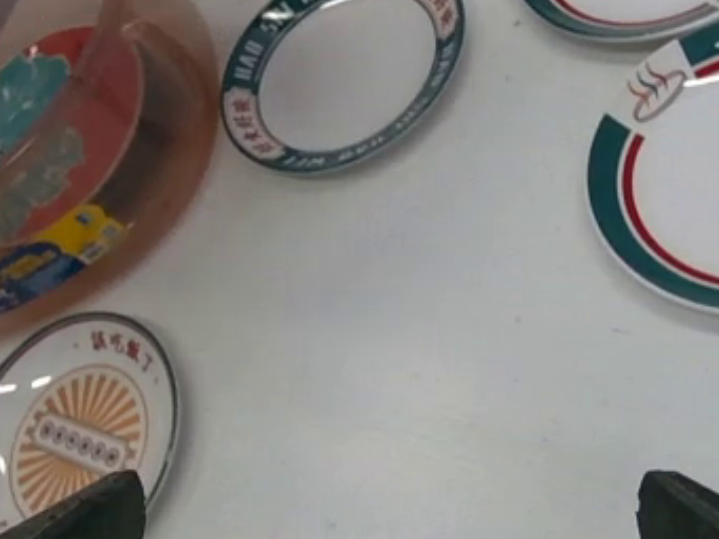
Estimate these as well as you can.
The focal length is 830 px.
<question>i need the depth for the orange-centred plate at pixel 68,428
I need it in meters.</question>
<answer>0.603 meters</answer>
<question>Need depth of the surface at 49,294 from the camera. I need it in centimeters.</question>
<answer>62.3 centimeters</answer>
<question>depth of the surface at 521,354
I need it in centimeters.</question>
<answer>48.3 centimeters</answer>
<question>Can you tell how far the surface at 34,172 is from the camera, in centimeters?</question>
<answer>52.7 centimeters</answer>
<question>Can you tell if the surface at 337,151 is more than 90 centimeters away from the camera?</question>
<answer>no</answer>
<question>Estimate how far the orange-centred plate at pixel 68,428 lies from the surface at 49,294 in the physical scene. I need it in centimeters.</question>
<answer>9.9 centimeters</answer>
